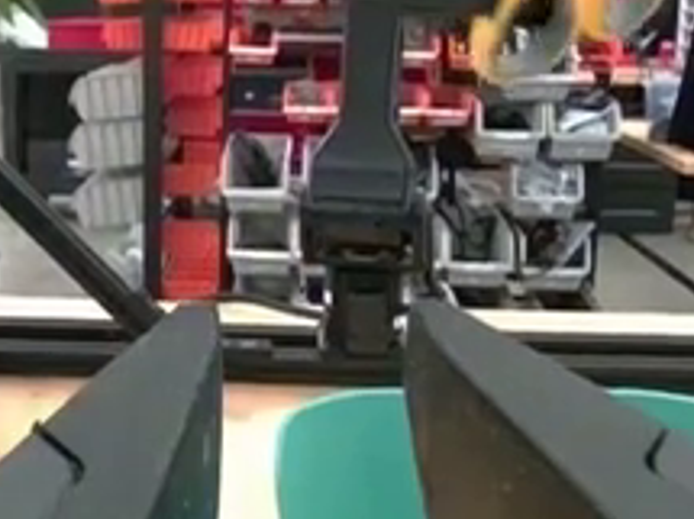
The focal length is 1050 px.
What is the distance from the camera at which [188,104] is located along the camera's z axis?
2.717 metres

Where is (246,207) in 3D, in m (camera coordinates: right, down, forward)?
(-0.246, -0.125, 2.474)

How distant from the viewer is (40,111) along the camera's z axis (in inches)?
137.13

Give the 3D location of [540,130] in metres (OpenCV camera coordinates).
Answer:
(0.409, -0.285, 2.327)

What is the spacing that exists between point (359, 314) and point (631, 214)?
3863mm

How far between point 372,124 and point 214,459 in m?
0.633

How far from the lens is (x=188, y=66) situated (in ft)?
8.760

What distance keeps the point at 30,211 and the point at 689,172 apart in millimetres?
1825

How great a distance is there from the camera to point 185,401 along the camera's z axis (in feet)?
0.262

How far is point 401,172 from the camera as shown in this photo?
724 millimetres

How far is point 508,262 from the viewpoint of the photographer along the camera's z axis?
242.4cm

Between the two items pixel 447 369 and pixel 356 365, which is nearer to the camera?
pixel 447 369

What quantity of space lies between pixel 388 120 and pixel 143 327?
0.225m

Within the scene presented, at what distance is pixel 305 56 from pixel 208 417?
2361mm

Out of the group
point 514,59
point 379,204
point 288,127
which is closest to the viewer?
point 514,59

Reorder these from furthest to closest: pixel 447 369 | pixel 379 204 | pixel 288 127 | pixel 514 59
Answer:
pixel 288 127
pixel 379 204
pixel 514 59
pixel 447 369

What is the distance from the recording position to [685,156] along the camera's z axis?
2309 mm

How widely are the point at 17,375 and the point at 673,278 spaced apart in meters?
3.455

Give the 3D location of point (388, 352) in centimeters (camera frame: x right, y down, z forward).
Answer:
(2.6, 6.5, 75.8)

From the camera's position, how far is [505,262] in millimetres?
2423

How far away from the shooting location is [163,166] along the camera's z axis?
109.36 inches

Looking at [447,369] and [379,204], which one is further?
[379,204]

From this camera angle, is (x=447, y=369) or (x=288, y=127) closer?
(x=447, y=369)
